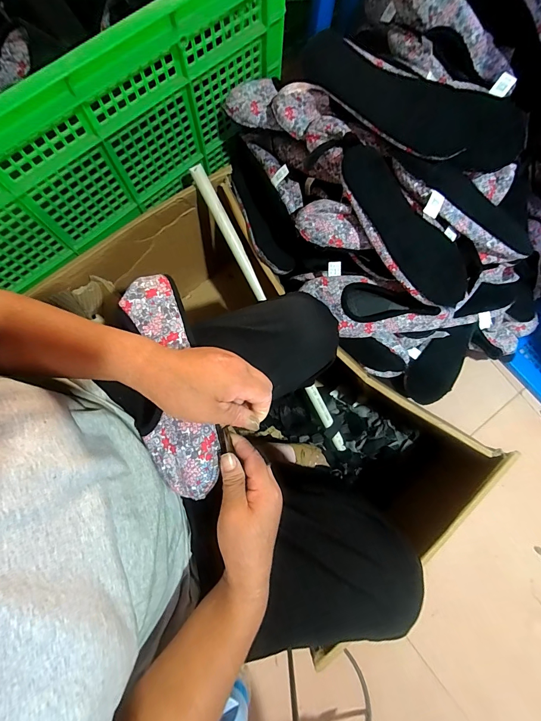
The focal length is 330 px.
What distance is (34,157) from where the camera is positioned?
43.8cm

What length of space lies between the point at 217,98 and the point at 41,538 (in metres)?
0.66

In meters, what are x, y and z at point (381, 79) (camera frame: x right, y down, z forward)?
(0.161, -0.407, 0.482)

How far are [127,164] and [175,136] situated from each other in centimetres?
9.7

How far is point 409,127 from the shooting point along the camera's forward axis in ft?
1.66

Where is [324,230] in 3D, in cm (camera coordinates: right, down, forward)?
(8.2, -19.7, 50.3)

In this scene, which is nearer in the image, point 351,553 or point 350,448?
point 351,553

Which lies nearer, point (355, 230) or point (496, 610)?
point (355, 230)

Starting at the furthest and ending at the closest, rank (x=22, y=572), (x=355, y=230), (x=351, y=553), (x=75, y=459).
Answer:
(x=355, y=230), (x=351, y=553), (x=75, y=459), (x=22, y=572)

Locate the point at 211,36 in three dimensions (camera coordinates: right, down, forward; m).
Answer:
(-0.084, -0.461, 0.472)

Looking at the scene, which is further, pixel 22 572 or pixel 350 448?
pixel 350 448

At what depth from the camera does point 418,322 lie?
53.8 centimetres

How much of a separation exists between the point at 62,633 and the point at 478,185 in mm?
737

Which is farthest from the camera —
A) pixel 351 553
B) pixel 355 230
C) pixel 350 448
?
pixel 350 448

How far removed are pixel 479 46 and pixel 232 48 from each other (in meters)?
0.37

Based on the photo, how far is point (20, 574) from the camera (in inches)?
8.44

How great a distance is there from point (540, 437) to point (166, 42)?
3.601ft

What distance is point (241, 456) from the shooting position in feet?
1.14

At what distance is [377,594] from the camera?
0.38 meters

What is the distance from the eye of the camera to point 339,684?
752 mm

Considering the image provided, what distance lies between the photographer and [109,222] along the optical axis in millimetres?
596

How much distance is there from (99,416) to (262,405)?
0.17 metres

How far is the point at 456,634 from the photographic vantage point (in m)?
0.79
